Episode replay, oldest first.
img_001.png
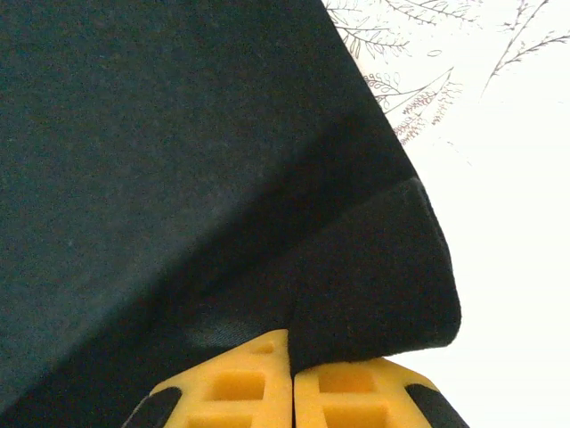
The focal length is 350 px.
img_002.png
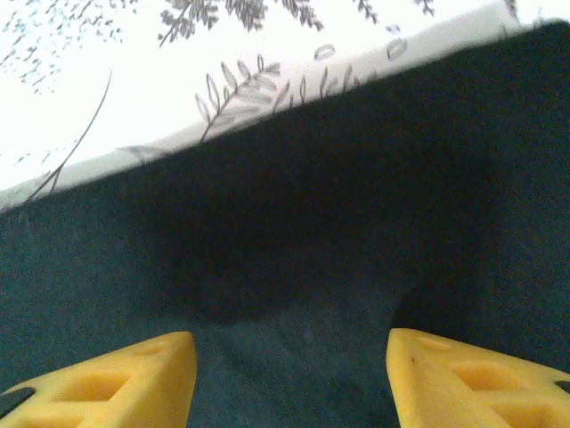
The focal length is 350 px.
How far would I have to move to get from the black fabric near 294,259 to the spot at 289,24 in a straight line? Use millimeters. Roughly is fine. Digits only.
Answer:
58
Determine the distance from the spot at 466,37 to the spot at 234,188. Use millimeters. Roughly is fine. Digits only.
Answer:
66
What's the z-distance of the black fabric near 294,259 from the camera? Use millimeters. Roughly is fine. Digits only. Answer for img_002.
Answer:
93
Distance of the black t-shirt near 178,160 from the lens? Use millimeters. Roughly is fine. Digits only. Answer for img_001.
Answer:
178
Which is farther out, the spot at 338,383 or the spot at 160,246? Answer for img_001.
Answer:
spot at 160,246
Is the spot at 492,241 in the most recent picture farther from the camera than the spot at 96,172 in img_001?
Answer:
No
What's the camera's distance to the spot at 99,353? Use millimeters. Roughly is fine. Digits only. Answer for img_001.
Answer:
205
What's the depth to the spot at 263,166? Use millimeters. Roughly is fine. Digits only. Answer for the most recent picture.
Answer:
90
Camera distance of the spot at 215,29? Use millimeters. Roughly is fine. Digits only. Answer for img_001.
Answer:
162
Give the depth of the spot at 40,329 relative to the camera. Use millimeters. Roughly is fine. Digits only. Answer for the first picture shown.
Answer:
214
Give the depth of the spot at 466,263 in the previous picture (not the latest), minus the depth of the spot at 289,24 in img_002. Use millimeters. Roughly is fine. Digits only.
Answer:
73
